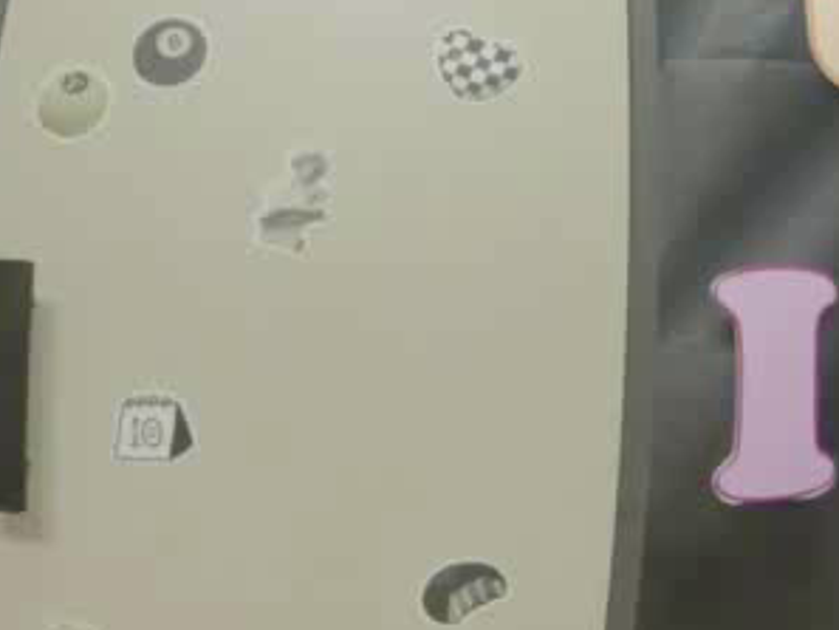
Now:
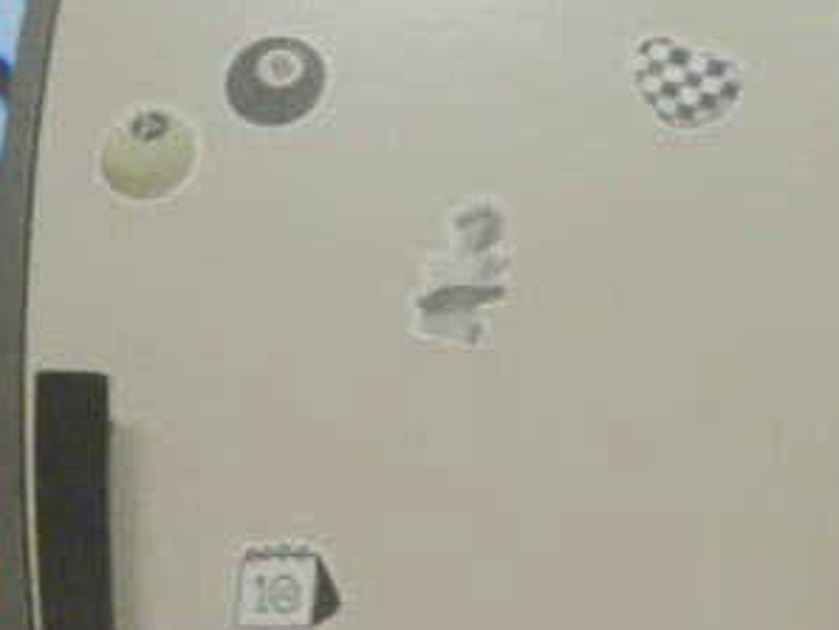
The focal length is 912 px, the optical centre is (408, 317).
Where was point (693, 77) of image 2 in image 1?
[483, 62]
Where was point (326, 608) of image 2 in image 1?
[181, 445]
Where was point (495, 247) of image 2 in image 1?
[320, 182]
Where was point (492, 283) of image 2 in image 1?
[315, 209]
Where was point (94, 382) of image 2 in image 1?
[15, 276]
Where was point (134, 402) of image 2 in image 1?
[43, 292]
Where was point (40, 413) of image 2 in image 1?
out of view
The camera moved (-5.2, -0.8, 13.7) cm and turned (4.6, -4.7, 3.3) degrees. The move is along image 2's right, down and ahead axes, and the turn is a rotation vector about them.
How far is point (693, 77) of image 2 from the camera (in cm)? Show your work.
Same point in image 1: (483, 62)
Lens distortion: too large to triangulate
Depth ≈ 40.3 cm
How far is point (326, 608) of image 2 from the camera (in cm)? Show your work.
Same point in image 1: (181, 445)
Lens distortion: too large to triangulate
Depth ≈ 38.0 cm
